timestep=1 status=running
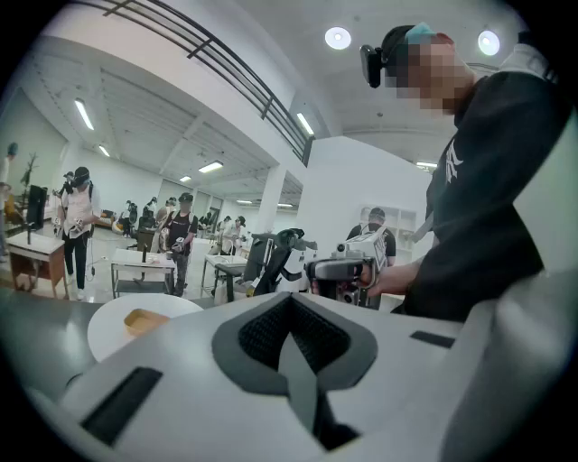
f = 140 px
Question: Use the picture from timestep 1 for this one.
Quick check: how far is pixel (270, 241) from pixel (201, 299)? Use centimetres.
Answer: approx. 122 cm

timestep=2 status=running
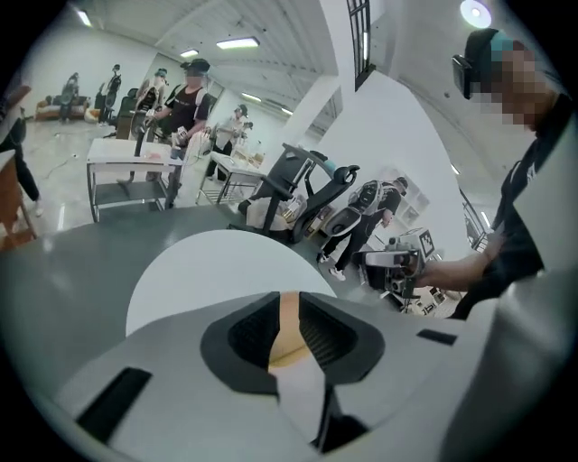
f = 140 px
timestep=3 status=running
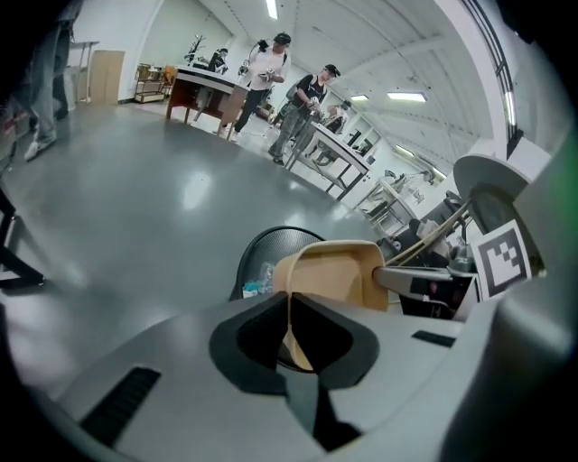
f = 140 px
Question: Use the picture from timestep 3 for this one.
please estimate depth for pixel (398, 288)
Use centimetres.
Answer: approx. 13 cm

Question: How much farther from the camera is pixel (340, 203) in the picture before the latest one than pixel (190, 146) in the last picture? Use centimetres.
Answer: 177 cm

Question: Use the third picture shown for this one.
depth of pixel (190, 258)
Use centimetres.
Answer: approx. 36 cm

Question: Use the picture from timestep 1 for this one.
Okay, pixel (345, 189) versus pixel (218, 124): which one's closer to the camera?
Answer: pixel (218, 124)

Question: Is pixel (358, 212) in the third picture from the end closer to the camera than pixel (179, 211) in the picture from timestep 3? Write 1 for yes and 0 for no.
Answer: 0

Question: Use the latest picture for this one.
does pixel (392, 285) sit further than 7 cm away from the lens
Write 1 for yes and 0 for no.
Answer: 1

